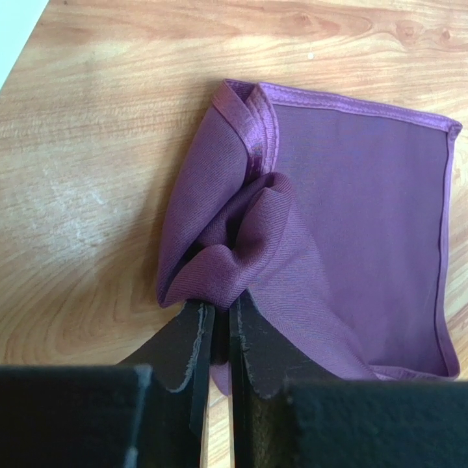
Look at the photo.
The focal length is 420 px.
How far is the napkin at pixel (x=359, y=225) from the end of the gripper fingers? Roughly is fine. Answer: 0.10 m
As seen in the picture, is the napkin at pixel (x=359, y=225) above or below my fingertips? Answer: above
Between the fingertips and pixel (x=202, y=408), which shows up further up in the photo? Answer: the fingertips
